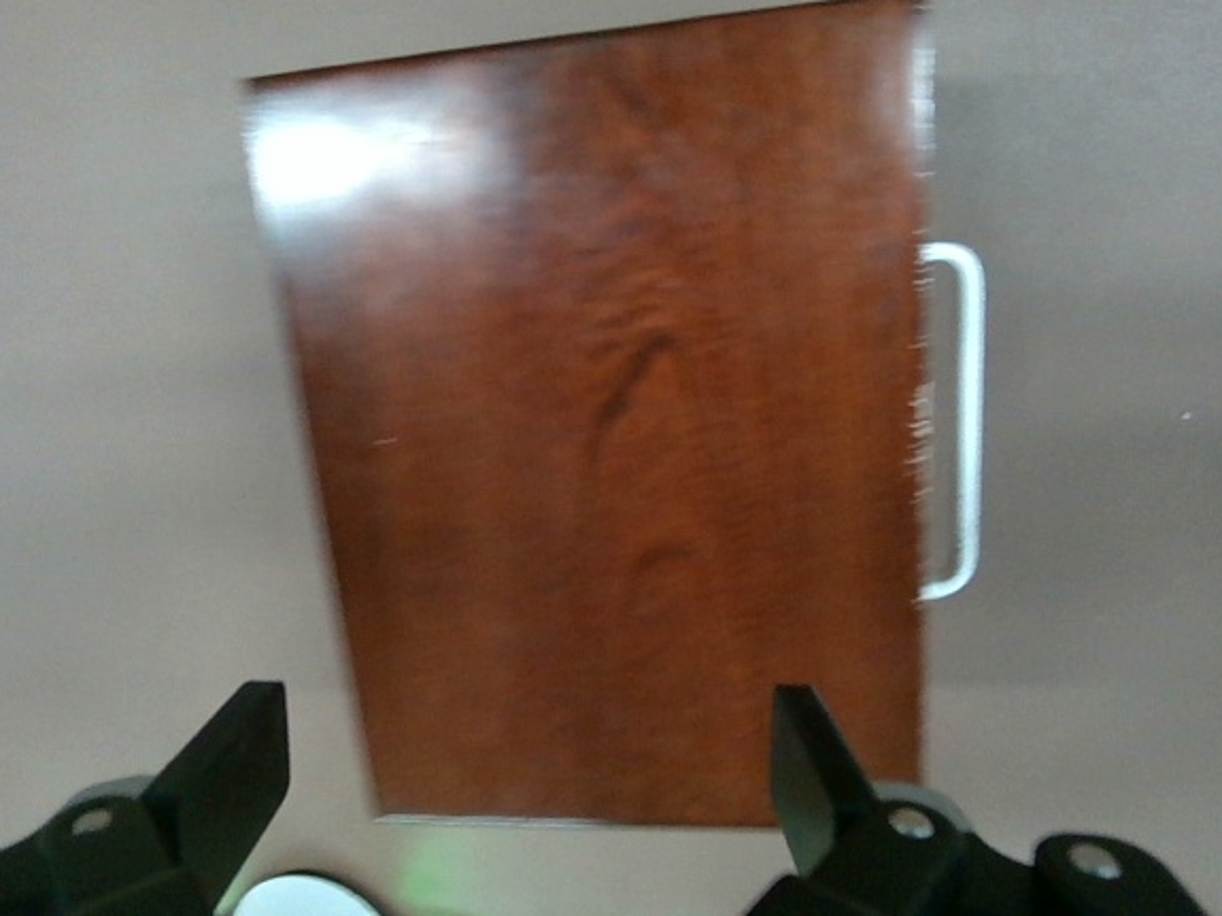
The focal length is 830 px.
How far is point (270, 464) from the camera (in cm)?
60.6
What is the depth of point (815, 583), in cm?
34.1
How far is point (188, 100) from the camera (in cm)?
54.8
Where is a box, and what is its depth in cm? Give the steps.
Pixel: (619, 409)
Edge pixels: (579, 36), (682, 824)
Size in the image = √((682 - 579)² + (824 - 36)²) = 795 px
Real size ≈ 34.1 cm
Distance = focal length · real size / size in the image = 830 · 34.1 / 795 = 35.6 cm
